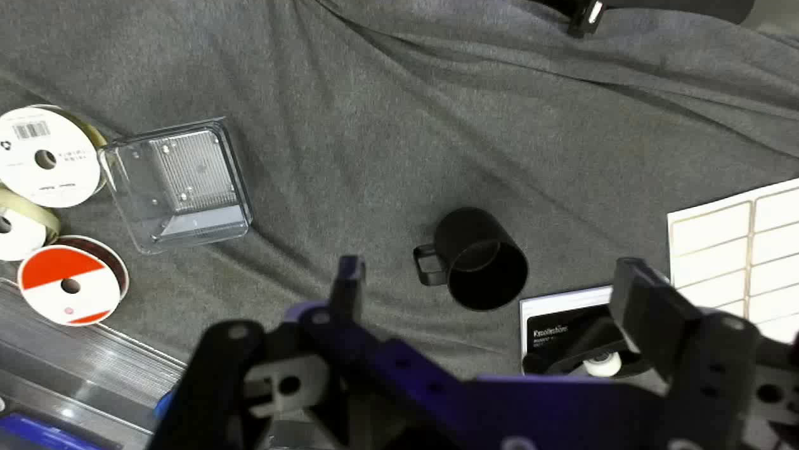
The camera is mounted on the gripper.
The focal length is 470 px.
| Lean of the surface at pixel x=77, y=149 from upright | 88° |
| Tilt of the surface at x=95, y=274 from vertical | 87° |
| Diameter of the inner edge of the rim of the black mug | 7.6 cm |
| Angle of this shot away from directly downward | 26° |
